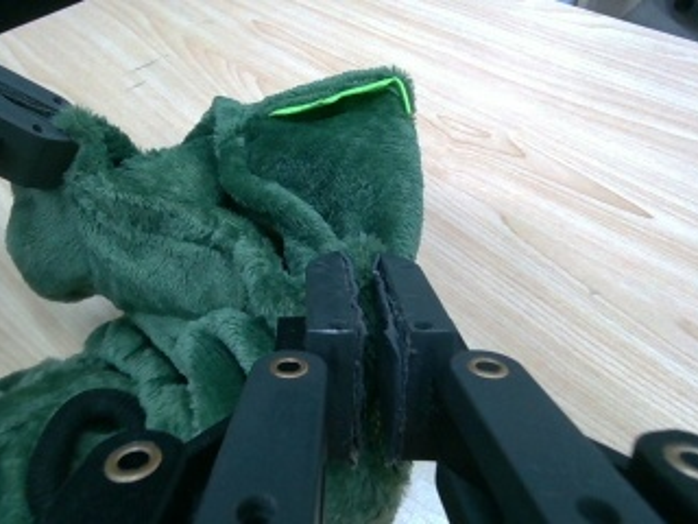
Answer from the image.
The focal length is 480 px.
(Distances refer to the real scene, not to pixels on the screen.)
distance from the spot at (513, 346) to the spot at (352, 271)?
Answer: 5.4 inches
From this vantage point, how far off is the spot at (352, 271)?
Answer: 3.7 inches
The spot at (533, 271) vs the spot at (262, 217): is the first one farther from the camera? Yes or no?
Answer: yes
